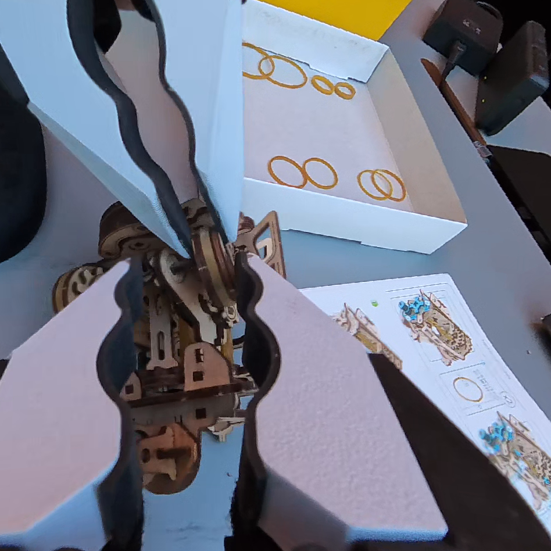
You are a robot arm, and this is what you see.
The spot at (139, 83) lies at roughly 30 centimeters from the camera.
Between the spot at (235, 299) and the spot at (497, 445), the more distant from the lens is the spot at (497, 445).
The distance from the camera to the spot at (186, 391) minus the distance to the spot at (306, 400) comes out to 6 centimeters.
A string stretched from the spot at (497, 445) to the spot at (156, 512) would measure 19 centimeters.
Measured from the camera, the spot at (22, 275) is 20 centimeters away.
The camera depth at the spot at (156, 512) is 17 centimeters.
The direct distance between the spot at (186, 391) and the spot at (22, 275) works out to 11 centimeters.
